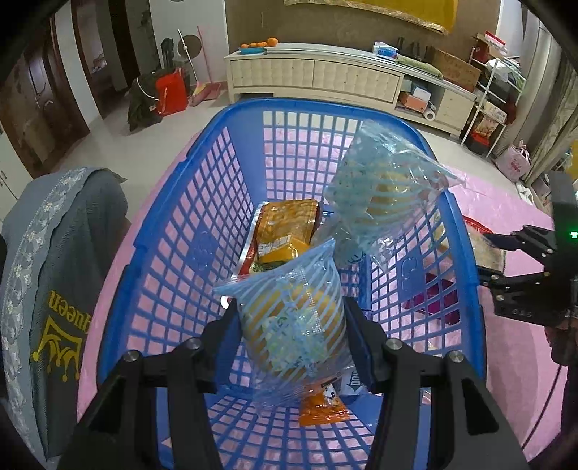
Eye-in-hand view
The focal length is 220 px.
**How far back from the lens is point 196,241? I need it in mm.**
144 millimeters

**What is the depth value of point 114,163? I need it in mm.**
1023 millimeters

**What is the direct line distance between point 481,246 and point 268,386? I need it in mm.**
301 millimeters

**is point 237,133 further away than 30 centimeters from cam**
No

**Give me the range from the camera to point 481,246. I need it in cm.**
21.7 centimeters

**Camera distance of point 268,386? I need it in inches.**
3.9 inches

